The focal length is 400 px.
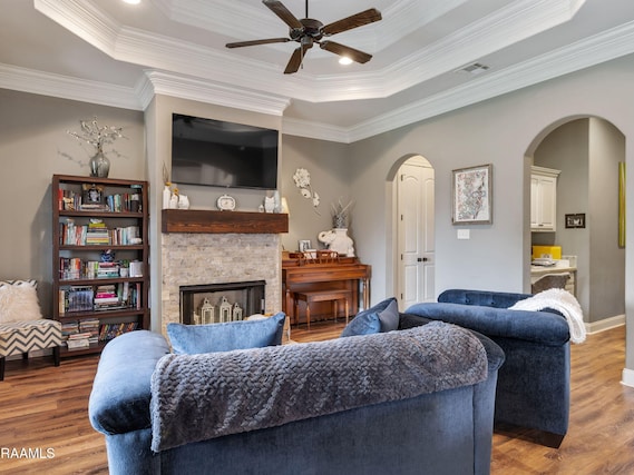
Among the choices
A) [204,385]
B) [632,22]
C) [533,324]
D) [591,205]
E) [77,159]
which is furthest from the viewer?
[591,205]

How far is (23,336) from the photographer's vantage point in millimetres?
3451

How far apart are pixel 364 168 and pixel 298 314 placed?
2337 millimetres

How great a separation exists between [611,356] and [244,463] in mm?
4249

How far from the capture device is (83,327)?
4067mm

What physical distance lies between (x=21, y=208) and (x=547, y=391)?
4.78 m

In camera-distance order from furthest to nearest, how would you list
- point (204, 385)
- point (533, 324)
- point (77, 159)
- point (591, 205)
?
point (591, 205) > point (77, 159) > point (533, 324) > point (204, 385)

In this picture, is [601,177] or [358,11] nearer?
[358,11]

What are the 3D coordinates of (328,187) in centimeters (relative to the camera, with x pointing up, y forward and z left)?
(76, 603, -17)

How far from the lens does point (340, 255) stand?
584 centimetres

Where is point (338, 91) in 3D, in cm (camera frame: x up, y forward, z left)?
(177, 483, -25)

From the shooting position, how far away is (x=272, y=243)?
15.7 ft

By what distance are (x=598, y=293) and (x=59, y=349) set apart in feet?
20.4

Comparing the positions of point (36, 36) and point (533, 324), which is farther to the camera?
point (36, 36)

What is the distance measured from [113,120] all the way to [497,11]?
13.2 feet

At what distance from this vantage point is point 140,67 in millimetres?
3863

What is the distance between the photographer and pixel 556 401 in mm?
2226

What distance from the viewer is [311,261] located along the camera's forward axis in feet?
17.8

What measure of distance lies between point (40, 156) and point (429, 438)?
14.8 ft

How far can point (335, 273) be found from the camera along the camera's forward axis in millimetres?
5484

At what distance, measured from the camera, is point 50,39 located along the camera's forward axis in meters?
3.37

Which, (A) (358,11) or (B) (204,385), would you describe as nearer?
(B) (204,385)

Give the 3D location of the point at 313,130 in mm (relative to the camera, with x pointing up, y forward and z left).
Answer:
(1570, 5855, 52)
